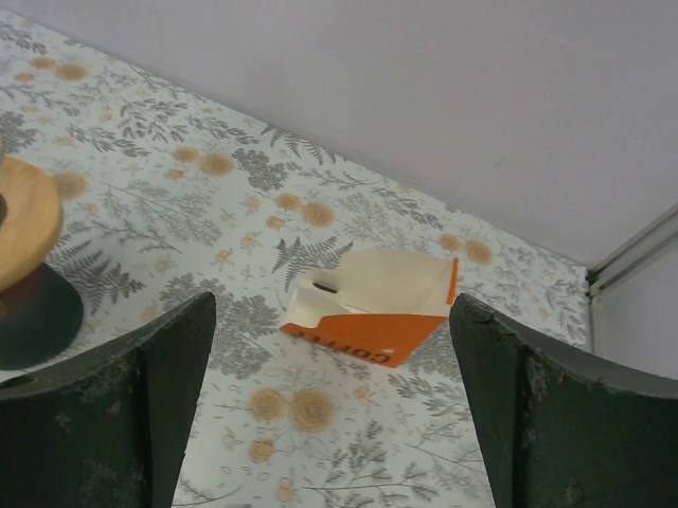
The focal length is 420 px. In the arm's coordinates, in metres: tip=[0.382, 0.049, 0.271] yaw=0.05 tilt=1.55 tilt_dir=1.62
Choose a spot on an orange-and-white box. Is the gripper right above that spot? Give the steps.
Orange-and-white box: at (387, 283)
Spot straight below the gripper: (264, 462)
Gap right in the image ≈ 0.095 m
Gap up in the image ≈ 0.144 m
Image right, in the arm's axes = (cos(yaw), sin(yaw)) = (cos(0.05), sin(0.05)) = (0.999, 0.050)
Image up, in the arm's axes = (-sin(yaw), cos(yaw)) = (-0.050, 0.999)
Move = gap right * image right + gap up * image up = 0.095 * (0.999, 0.050) + 0.144 * (-0.050, 0.999) = (0.088, 0.149) m
New position = tip + move = (0.382, 0.049) + (0.088, 0.149) = (0.470, 0.198) m
Length of the move = sqrt(0.088^2 + 0.149^2) = 0.173 m
Lined up (within 0.02 m)? 0.173 >= 0.02, so no
